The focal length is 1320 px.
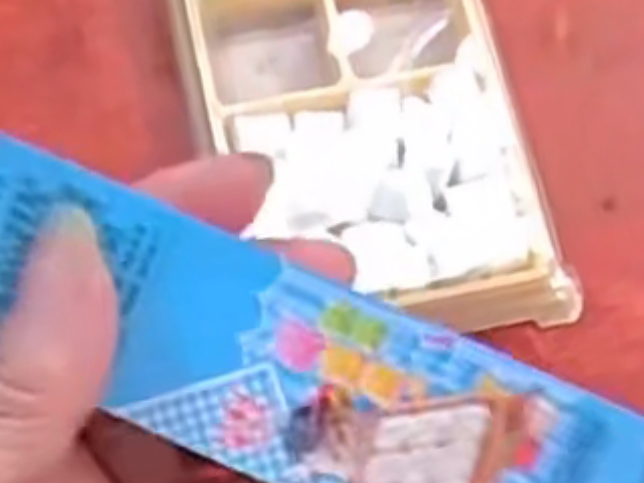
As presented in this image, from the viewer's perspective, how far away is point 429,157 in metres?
0.312

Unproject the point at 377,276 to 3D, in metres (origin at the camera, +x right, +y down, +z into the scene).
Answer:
(0.012, 0.008, 0.297)

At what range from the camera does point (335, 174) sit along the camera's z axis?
30.8 cm

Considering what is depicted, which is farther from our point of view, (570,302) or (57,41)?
(57,41)

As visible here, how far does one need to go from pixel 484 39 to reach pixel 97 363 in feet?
0.505

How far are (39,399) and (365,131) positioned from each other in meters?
0.130

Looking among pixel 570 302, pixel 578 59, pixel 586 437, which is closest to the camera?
pixel 586 437

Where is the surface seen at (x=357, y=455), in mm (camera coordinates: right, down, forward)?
(6, 38, 230)

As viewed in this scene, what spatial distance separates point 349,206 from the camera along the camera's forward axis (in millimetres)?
304

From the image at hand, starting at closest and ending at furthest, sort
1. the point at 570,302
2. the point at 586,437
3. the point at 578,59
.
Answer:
the point at 586,437 → the point at 570,302 → the point at 578,59

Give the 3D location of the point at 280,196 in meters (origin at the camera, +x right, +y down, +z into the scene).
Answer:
(-0.009, -0.010, 0.304)

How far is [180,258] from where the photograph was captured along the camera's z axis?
226mm

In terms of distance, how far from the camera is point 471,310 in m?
0.297

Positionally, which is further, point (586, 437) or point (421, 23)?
point (421, 23)

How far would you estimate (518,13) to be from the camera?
1.107 ft

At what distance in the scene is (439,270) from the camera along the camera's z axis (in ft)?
0.979

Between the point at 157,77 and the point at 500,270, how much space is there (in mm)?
100

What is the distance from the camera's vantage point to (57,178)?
221 mm

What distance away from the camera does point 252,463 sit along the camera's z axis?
0.748 ft

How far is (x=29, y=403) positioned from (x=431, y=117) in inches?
5.63

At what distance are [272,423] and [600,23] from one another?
161 millimetres

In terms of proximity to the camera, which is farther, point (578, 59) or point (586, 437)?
point (578, 59)
